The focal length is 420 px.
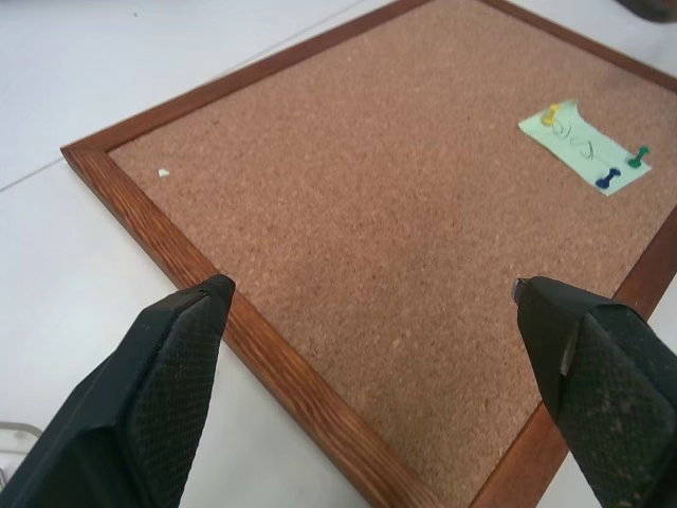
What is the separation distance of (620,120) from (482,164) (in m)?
0.126

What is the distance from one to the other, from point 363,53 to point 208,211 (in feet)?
0.618

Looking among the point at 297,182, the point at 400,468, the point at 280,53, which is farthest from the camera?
the point at 280,53

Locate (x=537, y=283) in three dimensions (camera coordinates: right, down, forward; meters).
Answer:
(0.044, 0.006, 0.092)

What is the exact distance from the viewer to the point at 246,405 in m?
0.171

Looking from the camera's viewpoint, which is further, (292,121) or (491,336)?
(292,121)

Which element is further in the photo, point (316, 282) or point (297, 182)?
point (297, 182)

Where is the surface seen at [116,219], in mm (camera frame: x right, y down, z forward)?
(-117, -20, 220)

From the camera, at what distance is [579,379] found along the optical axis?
0.074 metres

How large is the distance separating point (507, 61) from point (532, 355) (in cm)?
31.2

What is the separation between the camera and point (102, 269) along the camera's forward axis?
0.205 metres

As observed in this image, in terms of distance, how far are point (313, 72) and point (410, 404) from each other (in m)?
0.239

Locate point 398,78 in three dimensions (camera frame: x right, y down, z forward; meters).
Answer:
(0.044, -0.131, 0.305)

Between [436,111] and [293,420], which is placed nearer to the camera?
[293,420]

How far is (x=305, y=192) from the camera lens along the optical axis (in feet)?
0.771

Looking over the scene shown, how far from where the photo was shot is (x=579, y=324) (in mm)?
74

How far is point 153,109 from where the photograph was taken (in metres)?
0.264

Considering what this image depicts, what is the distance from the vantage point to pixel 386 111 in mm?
282

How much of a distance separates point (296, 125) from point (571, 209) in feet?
0.572

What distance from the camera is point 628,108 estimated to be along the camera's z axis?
0.306 metres

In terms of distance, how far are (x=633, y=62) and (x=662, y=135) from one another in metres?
0.092

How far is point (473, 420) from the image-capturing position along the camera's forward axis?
6.69 inches

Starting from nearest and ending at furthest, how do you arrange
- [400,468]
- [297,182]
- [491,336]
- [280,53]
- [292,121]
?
[400,468]
[491,336]
[297,182]
[292,121]
[280,53]
